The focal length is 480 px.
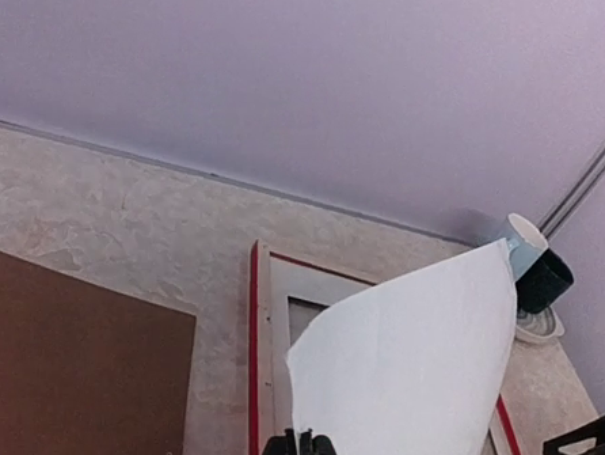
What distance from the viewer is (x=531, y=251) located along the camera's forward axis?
0.669 metres

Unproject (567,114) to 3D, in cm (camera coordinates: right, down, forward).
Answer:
(45.2, -18.9, 71.5)

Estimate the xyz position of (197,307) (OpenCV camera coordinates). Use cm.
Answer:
(-10.2, 7.8, 45.7)

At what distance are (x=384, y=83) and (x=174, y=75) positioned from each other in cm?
27.5

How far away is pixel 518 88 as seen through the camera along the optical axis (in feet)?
2.173

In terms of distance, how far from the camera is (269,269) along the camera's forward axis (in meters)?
0.522

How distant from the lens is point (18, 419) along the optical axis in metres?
0.289

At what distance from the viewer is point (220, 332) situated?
1.474 ft

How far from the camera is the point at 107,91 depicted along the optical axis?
54.3cm

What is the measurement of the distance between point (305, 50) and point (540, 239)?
1.496 feet

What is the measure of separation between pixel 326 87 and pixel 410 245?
28.2 cm

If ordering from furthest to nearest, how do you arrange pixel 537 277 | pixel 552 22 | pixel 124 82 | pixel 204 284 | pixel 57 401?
pixel 537 277 > pixel 552 22 > pixel 124 82 > pixel 204 284 > pixel 57 401

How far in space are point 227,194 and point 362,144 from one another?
0.684 feet

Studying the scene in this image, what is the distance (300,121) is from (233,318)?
0.290 m

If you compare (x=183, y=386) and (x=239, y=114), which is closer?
(x=183, y=386)

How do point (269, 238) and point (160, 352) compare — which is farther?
point (269, 238)

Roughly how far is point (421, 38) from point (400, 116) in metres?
0.118

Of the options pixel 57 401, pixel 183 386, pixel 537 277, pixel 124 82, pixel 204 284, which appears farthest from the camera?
pixel 537 277

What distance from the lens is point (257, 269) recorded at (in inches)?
20.34

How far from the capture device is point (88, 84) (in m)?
0.531

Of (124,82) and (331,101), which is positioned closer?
(124,82)

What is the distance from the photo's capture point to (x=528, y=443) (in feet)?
1.698

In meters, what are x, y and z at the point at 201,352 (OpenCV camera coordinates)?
(-0.092, 0.114, 0.421)
